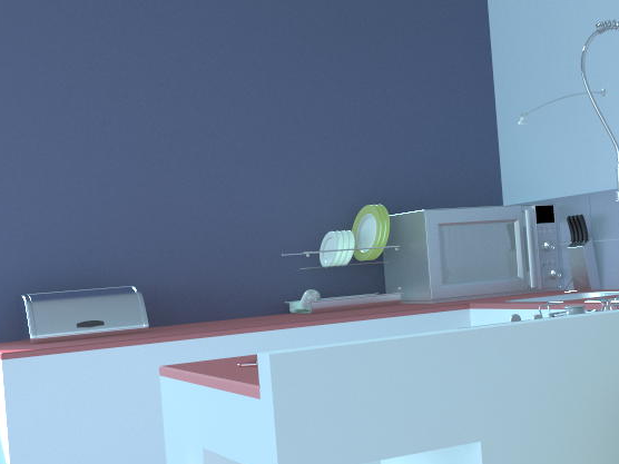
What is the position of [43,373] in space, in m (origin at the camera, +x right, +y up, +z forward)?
(-0.74, -0.40, 2.85)

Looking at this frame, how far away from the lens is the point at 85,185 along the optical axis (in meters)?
3.53

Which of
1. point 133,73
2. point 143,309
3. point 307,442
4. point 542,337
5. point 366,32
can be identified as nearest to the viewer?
point 307,442

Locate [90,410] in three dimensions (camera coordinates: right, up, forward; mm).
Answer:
(-625, -513, 2891)

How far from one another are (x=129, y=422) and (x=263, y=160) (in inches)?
49.2

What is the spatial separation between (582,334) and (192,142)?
2291mm

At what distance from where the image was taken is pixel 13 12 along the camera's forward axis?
3475 mm

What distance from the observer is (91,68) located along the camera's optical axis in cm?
357

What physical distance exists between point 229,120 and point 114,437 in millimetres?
1347

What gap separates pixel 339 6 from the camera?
3972mm

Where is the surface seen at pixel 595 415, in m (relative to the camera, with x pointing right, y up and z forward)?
(0.49, -0.31, 1.64)

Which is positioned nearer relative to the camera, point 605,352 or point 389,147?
point 605,352

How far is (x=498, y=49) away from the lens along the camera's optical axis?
4207 mm

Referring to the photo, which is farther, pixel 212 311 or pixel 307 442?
pixel 212 311

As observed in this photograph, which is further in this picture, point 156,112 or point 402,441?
point 156,112

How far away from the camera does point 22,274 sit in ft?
11.2

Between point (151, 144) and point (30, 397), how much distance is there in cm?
114

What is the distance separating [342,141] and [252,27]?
1.83 feet

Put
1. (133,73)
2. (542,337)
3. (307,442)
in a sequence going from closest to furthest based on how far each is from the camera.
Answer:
(307,442) < (542,337) < (133,73)

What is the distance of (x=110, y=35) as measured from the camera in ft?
11.8

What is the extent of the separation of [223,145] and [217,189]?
0.17 meters

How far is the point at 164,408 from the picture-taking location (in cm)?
194

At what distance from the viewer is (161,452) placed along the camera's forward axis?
2.96m
